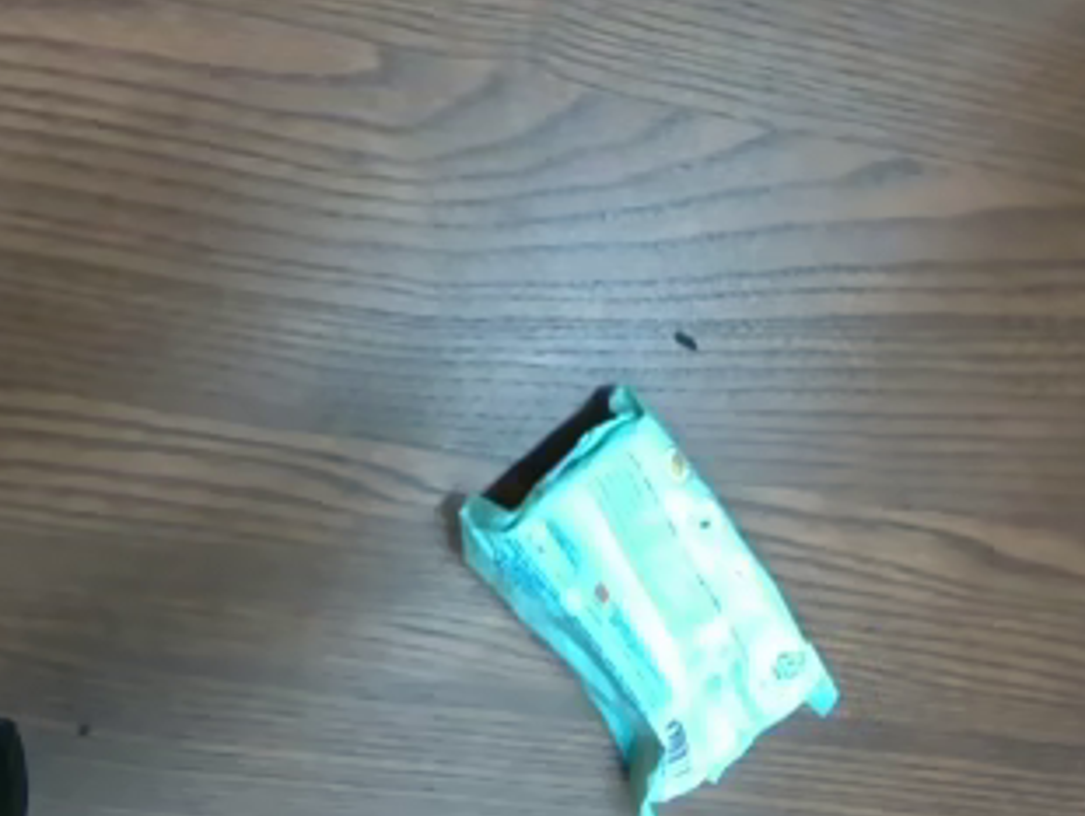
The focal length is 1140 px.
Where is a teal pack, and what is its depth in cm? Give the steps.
Pixel: (621, 565)
Edges: (549, 466), (741, 755)
Size in the image = √((741 - 549)² + (755 - 466)²) = 347 px
True size ≈ 11.0 cm
Depth = focal length · true size / size in the image = 1140 · 11.0 / 347 = 36.1 cm
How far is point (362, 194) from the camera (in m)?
0.353
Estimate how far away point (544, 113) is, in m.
0.365
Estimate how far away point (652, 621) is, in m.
0.341
